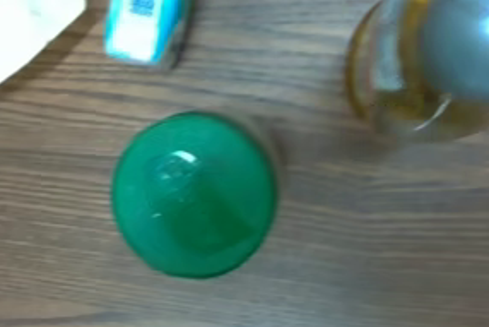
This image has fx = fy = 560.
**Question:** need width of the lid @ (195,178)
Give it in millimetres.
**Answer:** ~64 mm

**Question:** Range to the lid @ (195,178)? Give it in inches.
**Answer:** ~8.4 in

